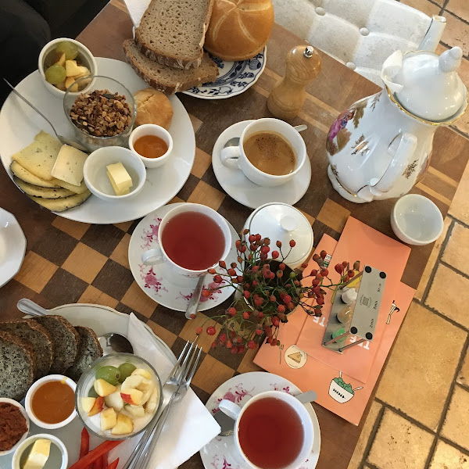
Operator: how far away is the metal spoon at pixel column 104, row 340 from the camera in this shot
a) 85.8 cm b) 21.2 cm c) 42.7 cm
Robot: a
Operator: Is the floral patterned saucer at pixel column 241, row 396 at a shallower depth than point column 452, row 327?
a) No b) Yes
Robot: b
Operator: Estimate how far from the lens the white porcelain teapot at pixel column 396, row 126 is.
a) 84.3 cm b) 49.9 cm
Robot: a
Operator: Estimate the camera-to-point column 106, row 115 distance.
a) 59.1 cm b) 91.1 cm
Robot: b
